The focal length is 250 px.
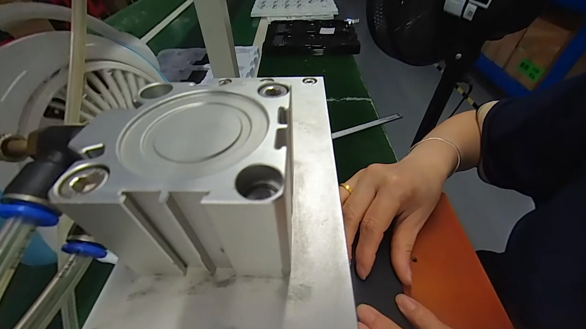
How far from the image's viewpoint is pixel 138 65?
297 millimetres

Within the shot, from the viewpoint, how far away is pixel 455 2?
18.82 inches

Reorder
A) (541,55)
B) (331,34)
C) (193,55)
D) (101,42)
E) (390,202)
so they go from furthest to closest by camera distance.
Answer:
1. (541,55)
2. (331,34)
3. (193,55)
4. (101,42)
5. (390,202)

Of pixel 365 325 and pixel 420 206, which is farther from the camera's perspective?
pixel 420 206

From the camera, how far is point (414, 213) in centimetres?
21.4

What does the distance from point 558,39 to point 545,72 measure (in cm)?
19.1

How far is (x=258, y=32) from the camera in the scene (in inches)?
39.81

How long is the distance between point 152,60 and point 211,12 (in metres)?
0.125

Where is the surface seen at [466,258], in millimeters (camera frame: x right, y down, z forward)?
(160, 87, 230)

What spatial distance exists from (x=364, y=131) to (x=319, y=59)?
373 mm

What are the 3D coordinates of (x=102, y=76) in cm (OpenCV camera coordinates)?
(-19.5, -9.1, 25.5)

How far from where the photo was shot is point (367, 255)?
19.7cm

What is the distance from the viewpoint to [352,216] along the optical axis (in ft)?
0.669

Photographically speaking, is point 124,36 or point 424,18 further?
point 424,18

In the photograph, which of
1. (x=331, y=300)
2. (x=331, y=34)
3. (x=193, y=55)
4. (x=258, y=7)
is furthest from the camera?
(x=258, y=7)

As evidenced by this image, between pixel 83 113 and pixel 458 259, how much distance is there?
1.426ft

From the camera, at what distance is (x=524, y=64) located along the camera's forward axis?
1615 mm

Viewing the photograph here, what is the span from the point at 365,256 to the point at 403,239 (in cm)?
3.9

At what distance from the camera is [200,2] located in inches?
14.53

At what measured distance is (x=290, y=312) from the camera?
0.239 feet

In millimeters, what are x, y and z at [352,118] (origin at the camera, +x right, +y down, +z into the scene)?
(178, -136, 740)

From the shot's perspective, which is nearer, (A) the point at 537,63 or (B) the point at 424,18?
(B) the point at 424,18

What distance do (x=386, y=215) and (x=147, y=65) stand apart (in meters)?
0.328
